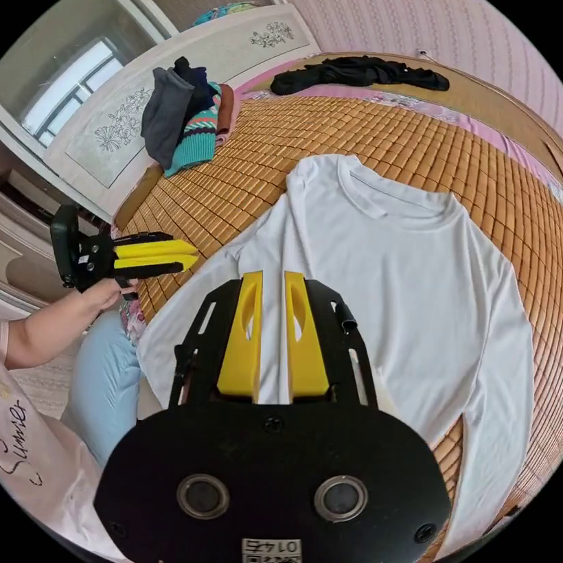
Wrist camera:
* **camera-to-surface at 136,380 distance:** 13.9 inches
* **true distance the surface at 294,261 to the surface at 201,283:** 6.2 inches
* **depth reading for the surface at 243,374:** 2.5 inches
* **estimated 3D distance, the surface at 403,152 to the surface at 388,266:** 9.5 inches
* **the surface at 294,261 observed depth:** 10.4 inches
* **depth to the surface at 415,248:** 8.4 inches
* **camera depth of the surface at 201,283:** 11.7 inches
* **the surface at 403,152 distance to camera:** 10.4 inches
